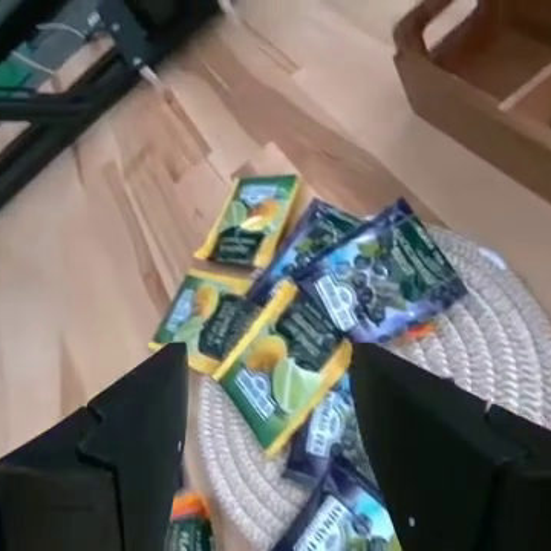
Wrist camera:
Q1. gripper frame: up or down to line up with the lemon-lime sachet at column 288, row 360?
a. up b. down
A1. b

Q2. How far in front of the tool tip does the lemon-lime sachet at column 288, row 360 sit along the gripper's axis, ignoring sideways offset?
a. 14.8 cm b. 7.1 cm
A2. a

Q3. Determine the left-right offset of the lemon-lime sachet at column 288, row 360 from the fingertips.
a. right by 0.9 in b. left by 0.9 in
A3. a

